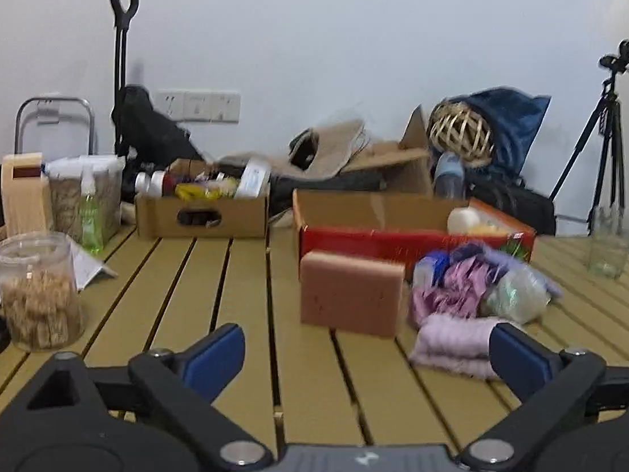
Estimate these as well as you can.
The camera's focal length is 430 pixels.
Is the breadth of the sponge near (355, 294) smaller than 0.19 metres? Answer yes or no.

Yes

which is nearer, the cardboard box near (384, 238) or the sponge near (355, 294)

The sponge, I think.

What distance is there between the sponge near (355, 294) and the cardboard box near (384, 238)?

Somewhere around 136 millimetres.

